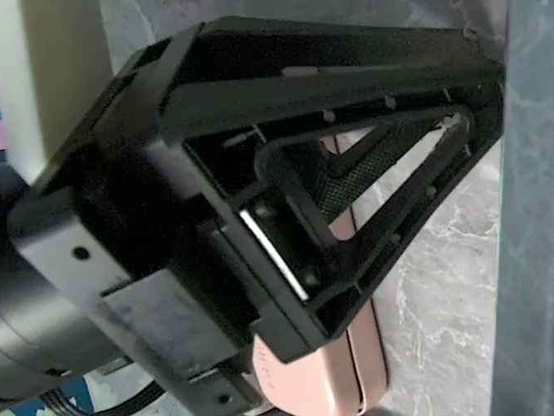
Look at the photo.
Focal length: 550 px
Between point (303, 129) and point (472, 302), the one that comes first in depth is point (303, 129).
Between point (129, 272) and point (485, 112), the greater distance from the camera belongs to point (485, 112).
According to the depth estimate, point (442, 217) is 20.3 centimetres from the camera.
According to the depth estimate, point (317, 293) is 13.8 centimetres from the camera.
